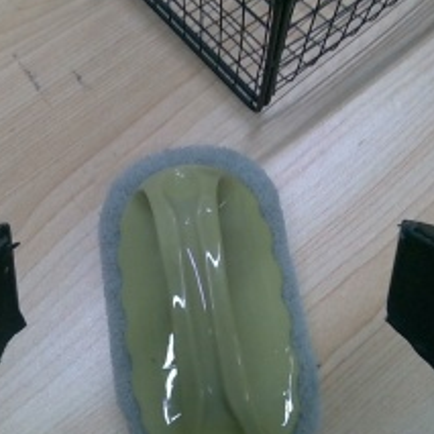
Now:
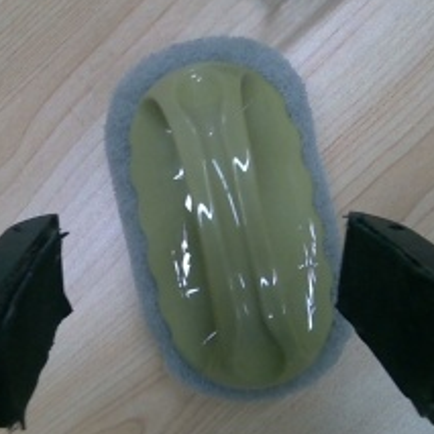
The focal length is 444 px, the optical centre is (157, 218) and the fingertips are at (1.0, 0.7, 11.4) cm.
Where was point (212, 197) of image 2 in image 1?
[185, 282]
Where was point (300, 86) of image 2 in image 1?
[273, 191]
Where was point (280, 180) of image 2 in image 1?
[250, 272]
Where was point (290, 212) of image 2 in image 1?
[257, 302]
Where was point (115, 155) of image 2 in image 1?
[106, 239]
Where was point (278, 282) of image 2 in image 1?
[241, 365]
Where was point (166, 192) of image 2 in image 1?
[146, 276]
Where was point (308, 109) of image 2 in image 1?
[280, 210]
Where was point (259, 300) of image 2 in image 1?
[223, 380]
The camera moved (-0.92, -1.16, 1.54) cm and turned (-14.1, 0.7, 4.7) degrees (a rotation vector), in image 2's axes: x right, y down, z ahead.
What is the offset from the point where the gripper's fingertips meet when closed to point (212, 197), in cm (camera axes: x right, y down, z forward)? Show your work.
Same point in image 1: (185, 282)
Lens distortion: small
Without the rotation = (185, 282) rotated by (14.1, -0.7, -4.7) degrees = (180, 170)
Disparity in x = 180 - 212 = -32 px
Pixels from centre = 180 - 157 = 23 px
Depth = (focal length · move right - pixels from centre · move ahead) / disparity = (444 · (-0.92) - 23 · 1.54) / (-32) = (-408.48 - 35.42) / (-32) = -443.9 / (-32) = 13.9 cm
Right of the camera = (x - centre x) · depth / focal length = (212 - 157) · 13.9 / 444 = 1.7 cm
Down from the camera = (y - centre y) · depth / focal length = (197 - 218) · 13.9 / 444 = -0.7 cm
From the fingertips = (right, down, depth) - fingertips = (1.7, -0.7, 13.9) - (1.0, 0.7, 11.4) = (0.7, -1.4, 2.5) cm
Between the fingers? no
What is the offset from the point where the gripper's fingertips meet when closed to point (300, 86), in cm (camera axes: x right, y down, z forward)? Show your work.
Same point in image 1: (273, 191)
Lens distortion: small
Without the rotation = (273, 191) rotated by (14.1, -0.7, -4.7) degrees = (265, 68)
Disparity in x = 265 - 300 = -35 px
Pixels from centre = 265 - 157 = 108 px
Depth = (focal length · move right - pixels from centre · move ahead) / disparity = (444 · (-0.92) - 108 · 1.54) / (-35) = (-408.48 - 166.32) / (-35) = -574.8 / (-35) = 16.4 cm
Right of the camera = (x - centre x) · depth / focal length = (300 - 157) · 16.4 / 444 = 5.3 cm
Down from the camera = (y - centre y) · depth / focal length = (86 - 218) · 16.4 / 444 = -4.9 cm
From the fingertips = (right, down, depth) - fingertips = (5.3, -4.9, 16.4) - (1.0, 0.7, 11.4) = (4.3, -5.6, 5.0) cm
Between the fingers? no
